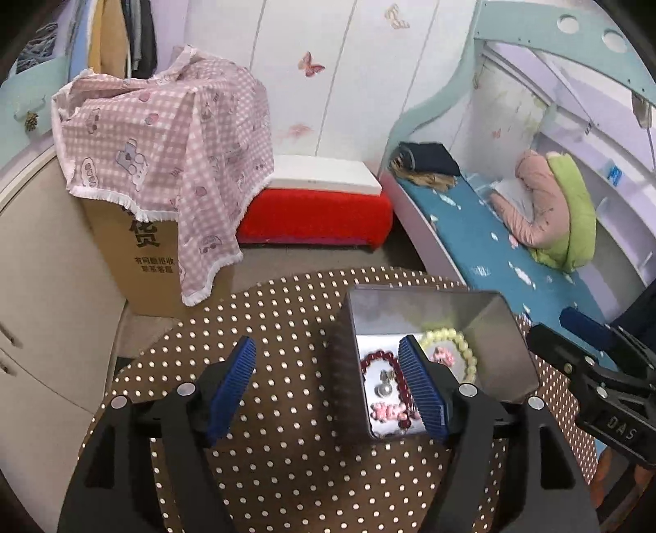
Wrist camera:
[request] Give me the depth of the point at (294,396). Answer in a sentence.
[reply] I'd estimate 16.8cm.
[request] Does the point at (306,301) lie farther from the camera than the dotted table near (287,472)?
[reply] Yes.
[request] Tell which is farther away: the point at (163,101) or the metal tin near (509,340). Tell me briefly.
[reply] Looks like the point at (163,101).
